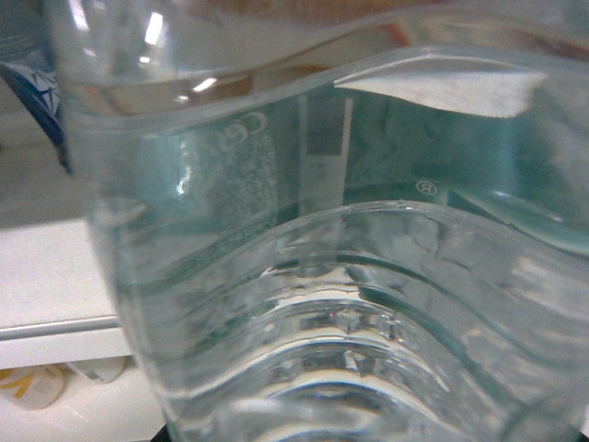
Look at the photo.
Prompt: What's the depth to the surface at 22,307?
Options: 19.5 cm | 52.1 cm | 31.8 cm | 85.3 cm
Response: 31.8 cm

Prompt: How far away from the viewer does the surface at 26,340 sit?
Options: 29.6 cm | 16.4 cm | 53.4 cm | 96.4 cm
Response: 29.6 cm

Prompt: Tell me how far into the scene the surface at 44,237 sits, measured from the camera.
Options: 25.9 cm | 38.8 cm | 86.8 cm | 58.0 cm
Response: 38.8 cm

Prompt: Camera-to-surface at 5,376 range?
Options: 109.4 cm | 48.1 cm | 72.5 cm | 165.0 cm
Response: 48.1 cm

